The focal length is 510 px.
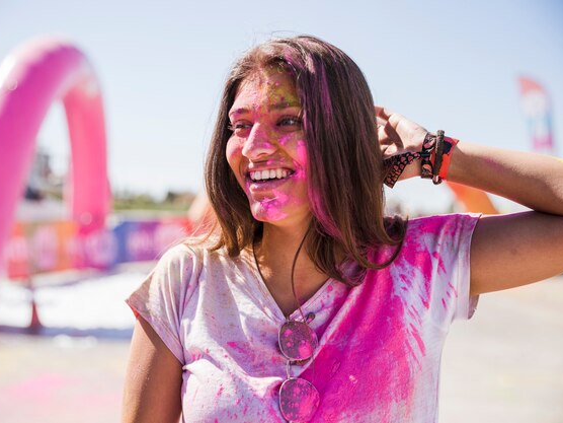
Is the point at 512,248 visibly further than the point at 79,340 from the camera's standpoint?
No

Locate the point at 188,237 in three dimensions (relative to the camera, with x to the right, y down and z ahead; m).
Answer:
(-0.27, 0.08, 1.49)

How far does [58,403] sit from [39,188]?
2226cm

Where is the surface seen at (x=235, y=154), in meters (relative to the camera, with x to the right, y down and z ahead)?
(-0.13, -0.16, 1.43)

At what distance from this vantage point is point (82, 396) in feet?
13.5

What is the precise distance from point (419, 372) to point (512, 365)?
440 cm

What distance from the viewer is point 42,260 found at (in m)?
9.41

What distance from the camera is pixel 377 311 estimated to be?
1264 mm

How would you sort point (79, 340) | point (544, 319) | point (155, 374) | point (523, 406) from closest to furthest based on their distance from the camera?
point (155, 374), point (523, 406), point (79, 340), point (544, 319)

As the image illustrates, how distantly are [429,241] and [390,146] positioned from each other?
33 cm

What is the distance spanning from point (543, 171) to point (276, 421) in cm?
95

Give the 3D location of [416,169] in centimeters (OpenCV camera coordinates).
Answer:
(38, -12, 146)

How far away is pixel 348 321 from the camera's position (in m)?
1.27

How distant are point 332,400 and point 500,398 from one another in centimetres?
361

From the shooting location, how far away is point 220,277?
1371 mm

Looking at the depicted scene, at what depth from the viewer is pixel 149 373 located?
1.25 meters

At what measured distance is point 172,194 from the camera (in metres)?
42.7

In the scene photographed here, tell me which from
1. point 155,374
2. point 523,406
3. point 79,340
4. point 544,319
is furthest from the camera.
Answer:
point 544,319

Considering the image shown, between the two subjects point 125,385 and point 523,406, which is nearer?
point 125,385

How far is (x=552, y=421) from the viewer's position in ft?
12.6

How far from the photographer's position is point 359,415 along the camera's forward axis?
1.16 m

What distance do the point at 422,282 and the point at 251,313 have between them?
44 centimetres

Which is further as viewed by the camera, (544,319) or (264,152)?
(544,319)
